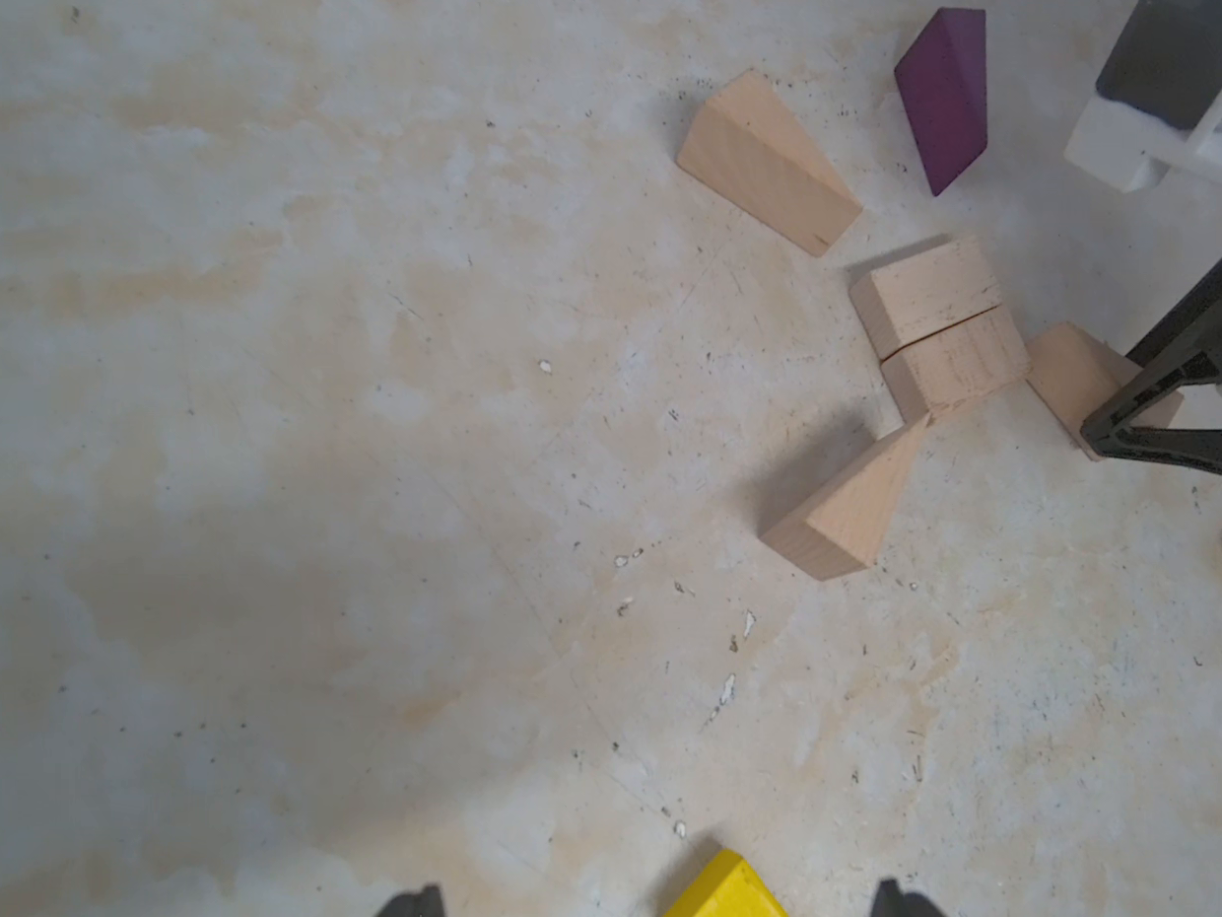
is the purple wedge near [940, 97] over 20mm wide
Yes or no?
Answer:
yes
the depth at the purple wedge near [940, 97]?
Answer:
It's 0.262m away.
